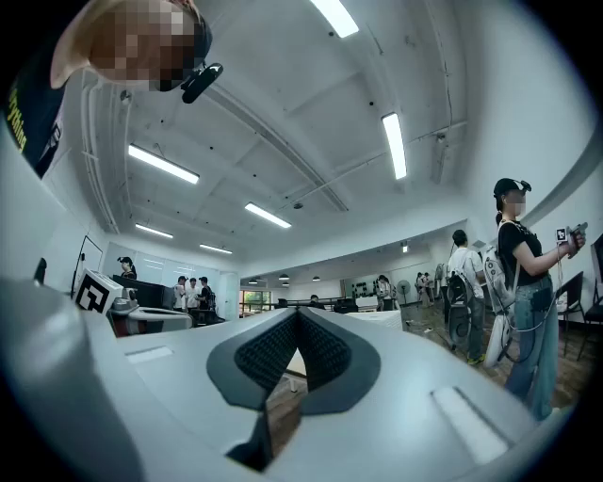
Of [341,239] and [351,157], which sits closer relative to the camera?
[351,157]

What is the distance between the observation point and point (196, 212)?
3.82 metres

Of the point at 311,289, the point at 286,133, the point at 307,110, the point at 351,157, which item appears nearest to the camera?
the point at 307,110

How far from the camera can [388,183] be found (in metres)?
2.97

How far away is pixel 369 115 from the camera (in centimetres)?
161.4

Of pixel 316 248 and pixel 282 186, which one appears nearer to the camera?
pixel 282 186

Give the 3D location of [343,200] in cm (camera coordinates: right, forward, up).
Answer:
(108.9, 349.0, 98.3)

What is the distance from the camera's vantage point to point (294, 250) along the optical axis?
461.0cm

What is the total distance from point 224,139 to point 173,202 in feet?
9.11

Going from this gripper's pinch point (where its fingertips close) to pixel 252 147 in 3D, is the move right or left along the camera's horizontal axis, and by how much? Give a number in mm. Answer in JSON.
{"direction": "left", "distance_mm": 854}

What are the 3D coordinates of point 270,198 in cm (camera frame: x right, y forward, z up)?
(-78.1, 356.1, 104.3)

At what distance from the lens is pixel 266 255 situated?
5414mm

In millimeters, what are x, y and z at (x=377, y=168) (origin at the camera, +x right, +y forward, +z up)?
(1615, 2615, 1468)

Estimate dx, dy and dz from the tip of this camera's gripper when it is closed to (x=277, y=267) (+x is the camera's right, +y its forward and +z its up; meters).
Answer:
(-0.817, 4.761, -0.986)

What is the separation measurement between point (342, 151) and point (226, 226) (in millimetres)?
4390

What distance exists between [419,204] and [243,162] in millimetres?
3953

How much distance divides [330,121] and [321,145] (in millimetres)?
441

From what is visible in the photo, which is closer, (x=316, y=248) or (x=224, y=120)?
(x=224, y=120)

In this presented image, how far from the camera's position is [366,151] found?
87.99 inches

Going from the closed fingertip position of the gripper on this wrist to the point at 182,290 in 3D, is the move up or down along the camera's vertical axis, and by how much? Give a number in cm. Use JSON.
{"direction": "down", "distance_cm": 129.6}

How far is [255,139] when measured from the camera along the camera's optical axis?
2.08 meters

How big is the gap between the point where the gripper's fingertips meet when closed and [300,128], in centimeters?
247.8

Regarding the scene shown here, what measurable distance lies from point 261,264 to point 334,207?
350.7cm

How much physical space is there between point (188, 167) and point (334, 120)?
2965 millimetres

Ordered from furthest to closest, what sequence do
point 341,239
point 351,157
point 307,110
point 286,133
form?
point 341,239, point 351,157, point 286,133, point 307,110

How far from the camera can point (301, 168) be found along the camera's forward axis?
254.3cm

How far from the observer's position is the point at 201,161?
7.551ft
